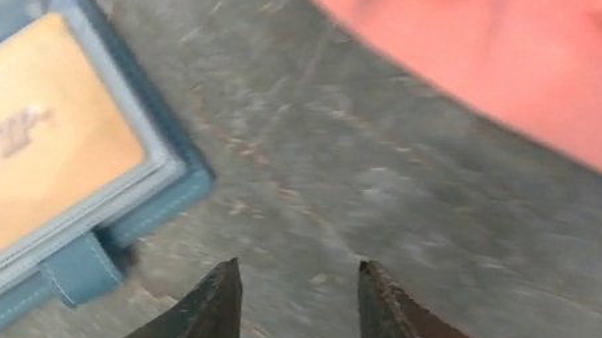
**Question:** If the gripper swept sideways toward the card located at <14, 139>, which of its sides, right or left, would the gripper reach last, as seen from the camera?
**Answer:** Left

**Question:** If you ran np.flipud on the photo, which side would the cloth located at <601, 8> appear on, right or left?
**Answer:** Right

